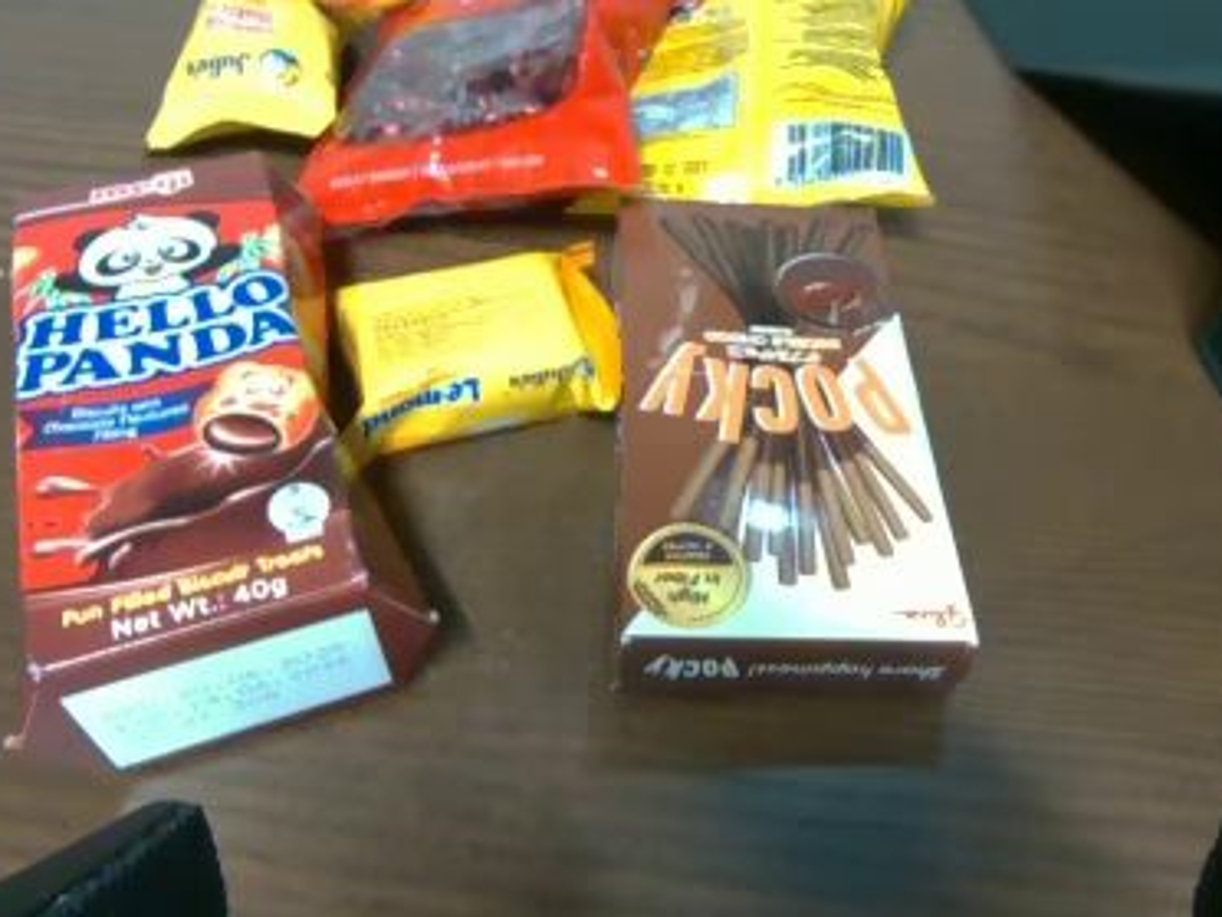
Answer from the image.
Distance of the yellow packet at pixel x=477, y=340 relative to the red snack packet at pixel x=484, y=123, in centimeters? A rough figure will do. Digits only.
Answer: 8
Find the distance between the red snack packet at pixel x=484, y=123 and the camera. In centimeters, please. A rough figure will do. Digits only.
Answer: 31
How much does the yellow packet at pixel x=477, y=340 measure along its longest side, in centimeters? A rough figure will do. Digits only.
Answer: 7
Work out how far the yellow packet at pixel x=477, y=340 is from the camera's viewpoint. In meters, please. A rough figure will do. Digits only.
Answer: 0.26
